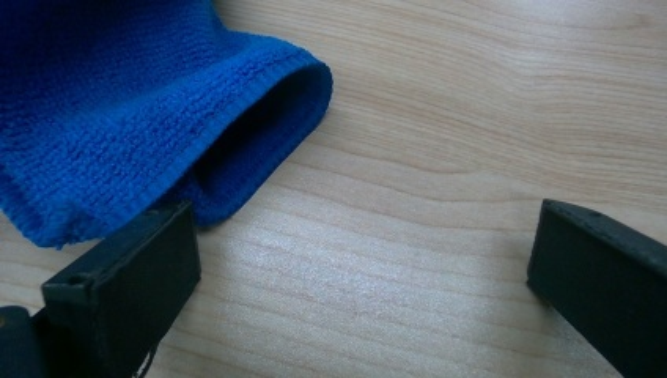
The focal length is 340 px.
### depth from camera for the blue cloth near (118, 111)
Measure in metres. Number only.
0.088

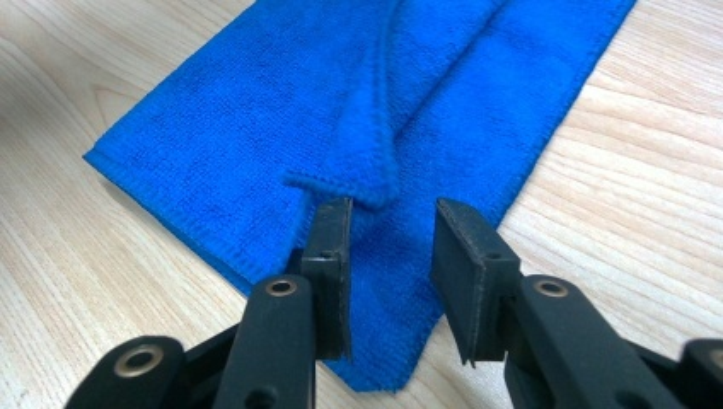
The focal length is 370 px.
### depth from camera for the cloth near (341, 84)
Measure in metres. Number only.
0.158

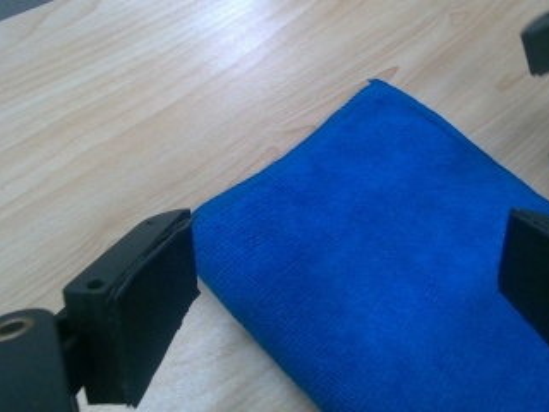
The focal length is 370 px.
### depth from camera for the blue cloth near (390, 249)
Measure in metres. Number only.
0.165

